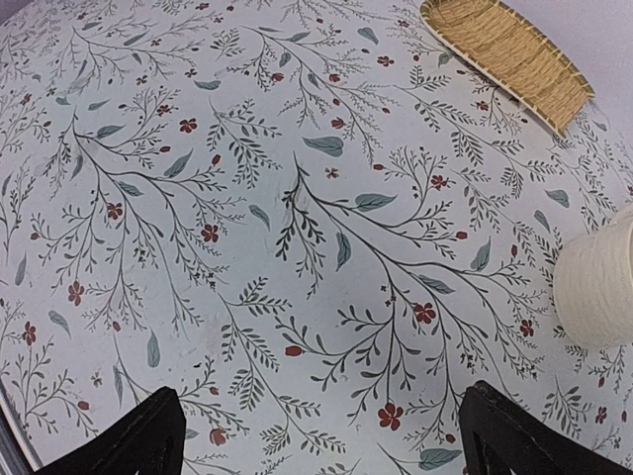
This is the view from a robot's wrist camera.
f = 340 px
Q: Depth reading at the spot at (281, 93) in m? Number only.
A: 0.282
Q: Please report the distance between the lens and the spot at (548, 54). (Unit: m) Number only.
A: 0.300
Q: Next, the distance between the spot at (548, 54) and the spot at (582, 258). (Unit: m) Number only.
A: 0.266
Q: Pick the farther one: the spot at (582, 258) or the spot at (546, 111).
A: spot at (546, 111)
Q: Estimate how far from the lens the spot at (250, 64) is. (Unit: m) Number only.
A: 0.294
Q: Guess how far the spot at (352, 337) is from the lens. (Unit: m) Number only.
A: 0.216
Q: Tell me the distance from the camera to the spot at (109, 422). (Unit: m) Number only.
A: 0.184
